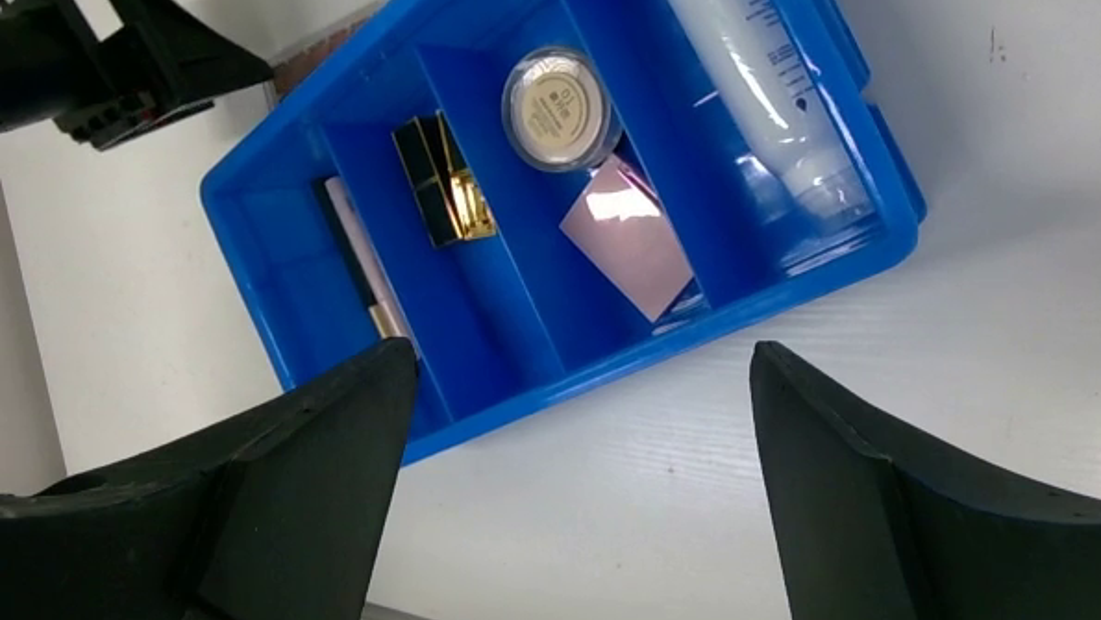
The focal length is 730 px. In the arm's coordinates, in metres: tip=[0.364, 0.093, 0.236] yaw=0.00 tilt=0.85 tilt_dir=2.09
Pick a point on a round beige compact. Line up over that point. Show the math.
Round beige compact: at (554, 108)
Where the gripper would land: (827, 240)
Error right in the picture ≈ -0.128 m
Error up in the picture ≈ 0.060 m
Picture right, in the arm's axes = (cos(yaw), sin(yaw)) = (cos(0.00), sin(0.00)) = (1.000, 0.000)
Picture up, in the arm's axes = (-sin(yaw), cos(yaw)) = (0.000, 1.000)
Move = error right × picture right + error up × picture up = -0.128 × (1.000, 0.000) + 0.060 × (0.000, 1.000) = (-0.128, 0.060) m
New position = tip + move = (0.364, 0.093) + (-0.128, 0.060) = (0.236, 0.153) m
Length of the move = √((-0.128)² + 0.060²) = 0.141 m
Lined up already (within 0.02 m)? 0.141 ≥ 0.02, so no
